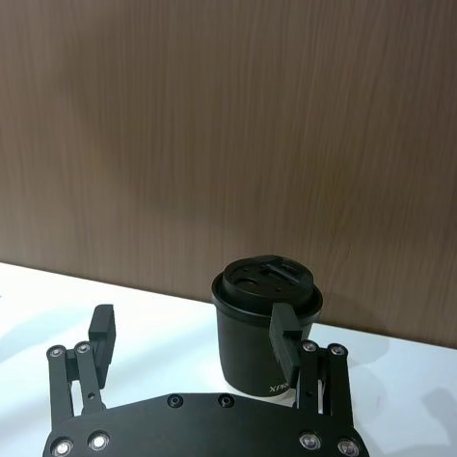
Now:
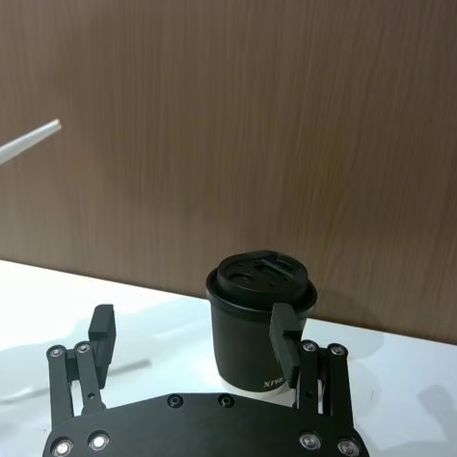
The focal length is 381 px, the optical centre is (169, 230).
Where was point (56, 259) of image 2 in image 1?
[60, 262]
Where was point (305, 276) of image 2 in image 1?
[310, 281]
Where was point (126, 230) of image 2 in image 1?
[131, 234]
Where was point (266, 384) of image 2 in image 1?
[272, 389]
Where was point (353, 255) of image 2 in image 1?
[358, 260]
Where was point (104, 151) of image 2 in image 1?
[109, 155]
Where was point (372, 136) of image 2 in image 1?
[378, 141]
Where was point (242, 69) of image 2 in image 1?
[248, 74]
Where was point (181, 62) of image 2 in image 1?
[187, 67]
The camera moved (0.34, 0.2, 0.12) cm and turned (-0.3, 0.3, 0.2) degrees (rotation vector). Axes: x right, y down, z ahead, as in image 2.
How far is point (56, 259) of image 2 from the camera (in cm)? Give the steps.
Match in image 1: (60, 262)
Lens distortion: small
Corrected for the turn = (60, 262) rotated by (0.3, -0.3, -0.2) degrees = (58, 260)
Shift in x = 58 - 56 = 2 px, too small to triangulate
Estimated depth ≈ 53.5 cm
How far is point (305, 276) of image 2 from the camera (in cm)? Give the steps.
Match in image 1: (310, 281)
Lens distortion: small
Corrected for the turn = (310, 281) rotated by (0.3, -0.3, -0.2) degrees = (308, 278)
Shift in x = 308 - 305 = 3 px, too small to triangulate
Estimated depth ≈ 30.0 cm
